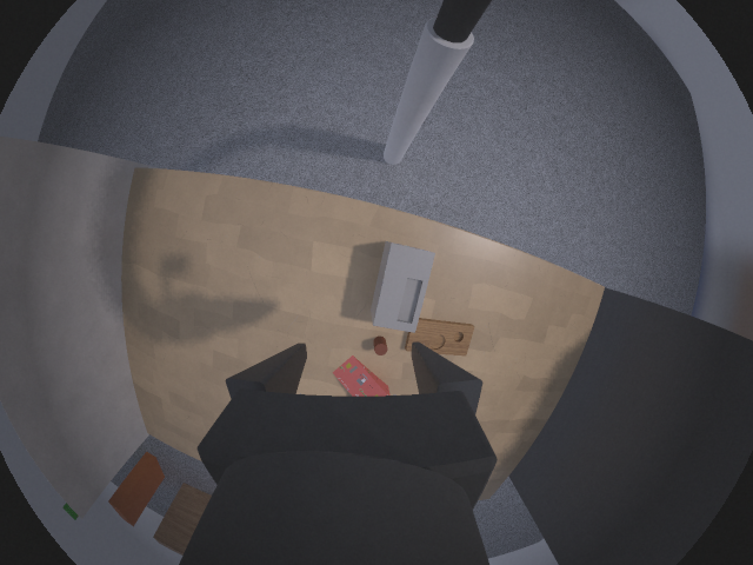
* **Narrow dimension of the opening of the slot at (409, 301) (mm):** 20
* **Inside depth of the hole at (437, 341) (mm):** 4
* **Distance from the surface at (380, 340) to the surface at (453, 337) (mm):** 117
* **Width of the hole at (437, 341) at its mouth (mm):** 27
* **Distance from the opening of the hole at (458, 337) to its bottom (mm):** 8
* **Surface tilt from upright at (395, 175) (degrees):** 90
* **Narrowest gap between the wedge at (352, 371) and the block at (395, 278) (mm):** 82
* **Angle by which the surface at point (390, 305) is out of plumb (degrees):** 90
